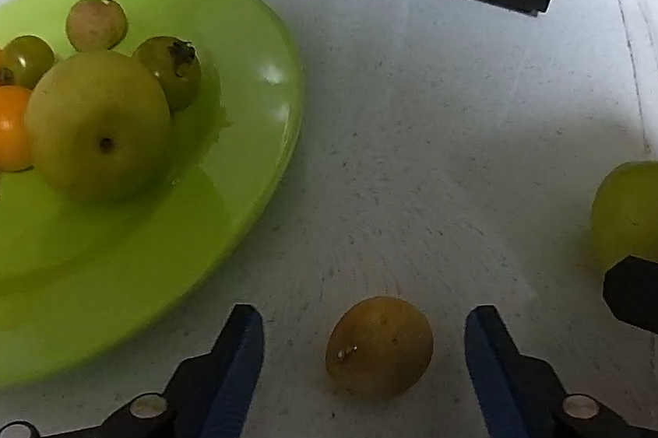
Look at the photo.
direction to move the green plate at column 245, row 102 to reach the small yellow-orange fruit at column 378, row 348, left or right: right
In this shot, the vertical image direction of the small yellow-orange fruit at column 378, row 348 with respect to the green plate at column 245, row 102 is down.
Pushing the small yellow-orange fruit at column 378, row 348 to the green plate at column 245, row 102 moves it, in depth from the camera, farther
